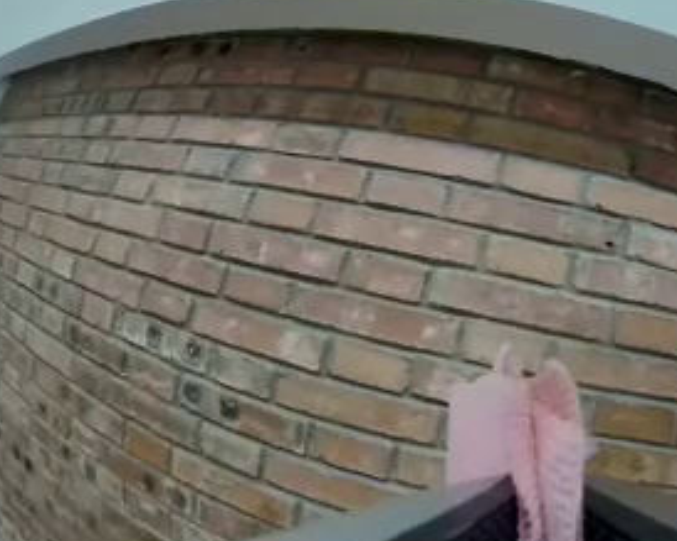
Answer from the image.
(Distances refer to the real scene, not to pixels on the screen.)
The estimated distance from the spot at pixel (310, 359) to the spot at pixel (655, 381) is 46.8 cm.
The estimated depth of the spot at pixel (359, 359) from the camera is 50.7 cm.
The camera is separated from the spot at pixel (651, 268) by 35.9 cm.
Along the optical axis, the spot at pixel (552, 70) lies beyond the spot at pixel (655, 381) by 13.2 cm.
